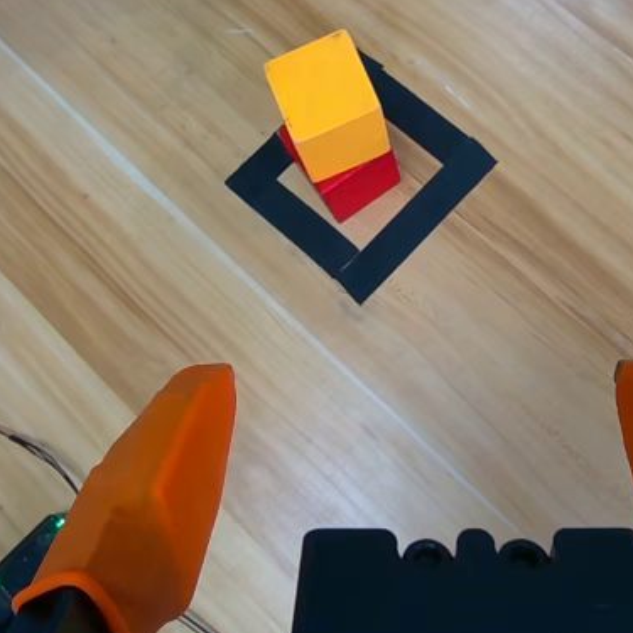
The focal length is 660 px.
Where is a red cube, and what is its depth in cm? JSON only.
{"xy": [353, 189], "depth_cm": 31.9}
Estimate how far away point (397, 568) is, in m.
0.079
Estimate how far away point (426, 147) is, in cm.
34.6
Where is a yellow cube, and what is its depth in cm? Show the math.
Pixel: (326, 98)
Edges: (303, 46), (355, 166)
Size in pixels = sqrt((355 - 303)**2 + (166 - 46)**2) = 131 px
Actual size ~ 5.4 cm
Depth = focal length * actual size / size in pixels = 660 * 5.4 / 131 = 27.2 cm
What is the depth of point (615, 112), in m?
0.338
